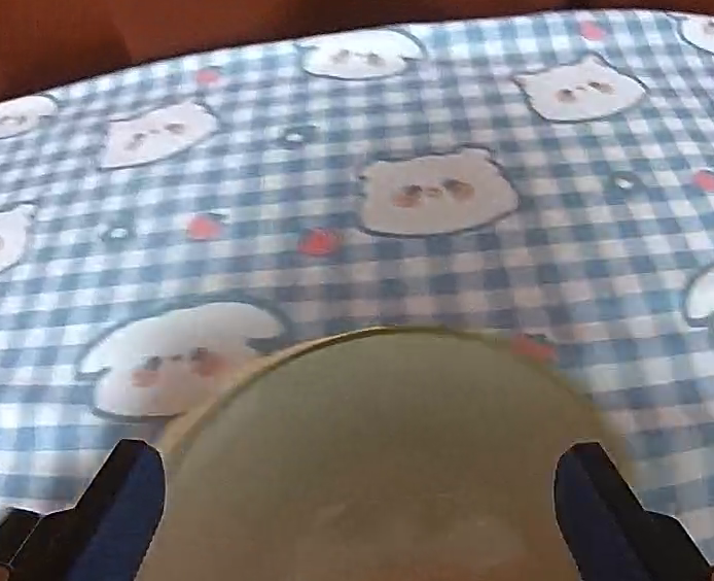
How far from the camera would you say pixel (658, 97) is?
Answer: 445 millimeters
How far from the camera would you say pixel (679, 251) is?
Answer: 346 millimeters
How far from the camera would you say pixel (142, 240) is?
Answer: 403 millimeters
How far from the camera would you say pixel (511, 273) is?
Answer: 351 millimeters
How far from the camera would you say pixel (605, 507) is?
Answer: 93 millimeters
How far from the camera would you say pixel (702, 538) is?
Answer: 243 millimeters
